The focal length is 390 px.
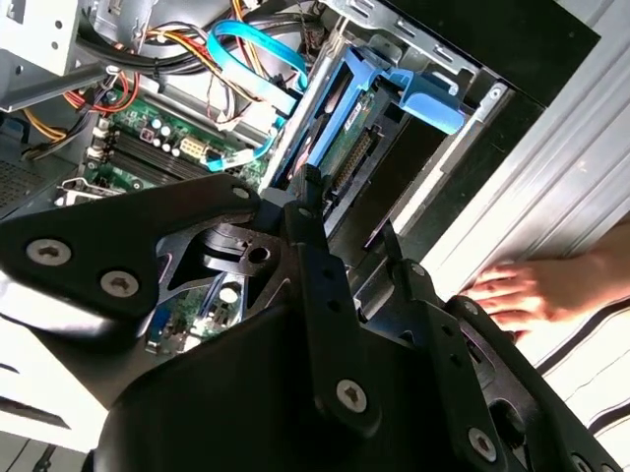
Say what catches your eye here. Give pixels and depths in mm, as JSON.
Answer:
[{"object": "disk", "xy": [345, 122], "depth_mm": 163}]

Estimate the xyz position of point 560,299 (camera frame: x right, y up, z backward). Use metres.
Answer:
(0.260, -0.069, -0.407)

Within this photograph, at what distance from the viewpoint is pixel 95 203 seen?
81 millimetres

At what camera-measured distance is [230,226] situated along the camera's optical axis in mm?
107

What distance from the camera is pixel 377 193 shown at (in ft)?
0.469

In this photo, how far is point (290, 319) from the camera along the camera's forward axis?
0.084 meters

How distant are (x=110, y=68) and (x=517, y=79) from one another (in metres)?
0.275

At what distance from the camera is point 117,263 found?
0.071 m

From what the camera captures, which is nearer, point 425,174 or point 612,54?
point 425,174

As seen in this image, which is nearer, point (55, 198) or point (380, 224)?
point (380, 224)

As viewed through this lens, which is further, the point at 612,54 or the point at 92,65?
the point at 612,54

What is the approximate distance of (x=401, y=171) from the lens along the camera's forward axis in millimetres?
141

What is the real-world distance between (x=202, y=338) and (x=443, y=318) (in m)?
0.430

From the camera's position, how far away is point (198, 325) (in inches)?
18.41

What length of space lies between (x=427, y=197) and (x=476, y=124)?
4.5cm

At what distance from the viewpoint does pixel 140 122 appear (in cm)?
34.3

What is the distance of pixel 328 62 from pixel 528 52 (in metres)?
0.094

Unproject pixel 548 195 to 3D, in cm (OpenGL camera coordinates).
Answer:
(24.5, 4.1, -40.2)
